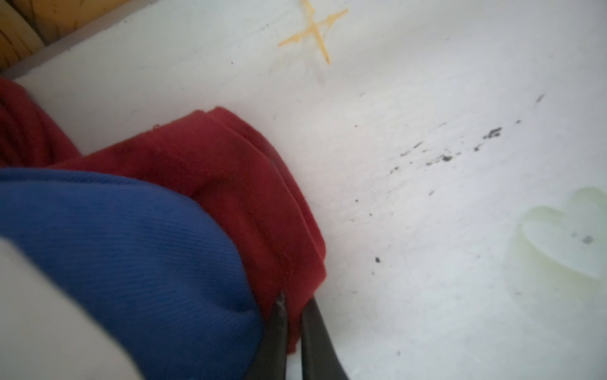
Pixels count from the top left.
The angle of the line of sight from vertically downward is 5 degrees.
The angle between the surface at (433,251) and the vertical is 90 degrees.
